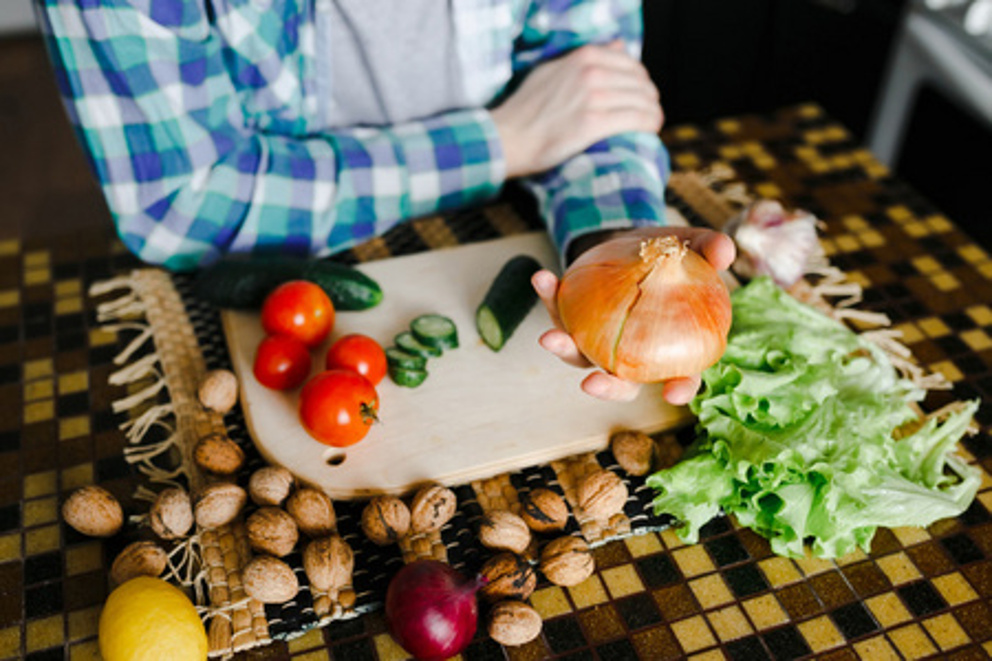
**Question:** Width of the cucumber near [283, 269] please.
[A] 17.8 cm [B] 4.0 cm [C] 1.9 cm [D] 8.4 cm
**Answer:** B

**Question:** The cucumber near [283, 269] length?
[A] 19.7 cm [B] 13.3 cm
**Answer:** B

**Question:** I'm curious how wide the sliced cucumber near [508, 300] is.
[A] 3.3 cm [B] 5.6 cm
**Answer:** A

**Question:** Planning a pinch grasp: is the tomato near [338, 408] narrower than the 3 cm finger gap?
[A] Yes [B] No
**Answer:** B

**Question:** Please work out how wide the green lettuce near [812, 437] is.
[A] 40.4 cm [B] 19.1 cm
**Answer:** B

